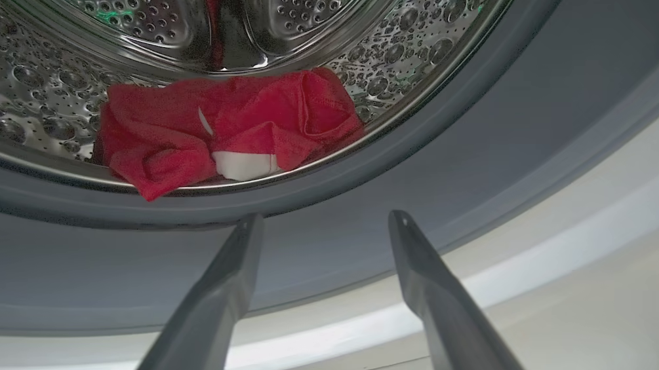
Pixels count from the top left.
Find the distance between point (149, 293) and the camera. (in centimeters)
14.3
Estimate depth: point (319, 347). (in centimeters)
20.7
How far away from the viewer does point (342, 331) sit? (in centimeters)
20.5
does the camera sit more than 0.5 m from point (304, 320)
no
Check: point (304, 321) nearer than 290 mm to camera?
yes
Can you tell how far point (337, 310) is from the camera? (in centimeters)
19.9
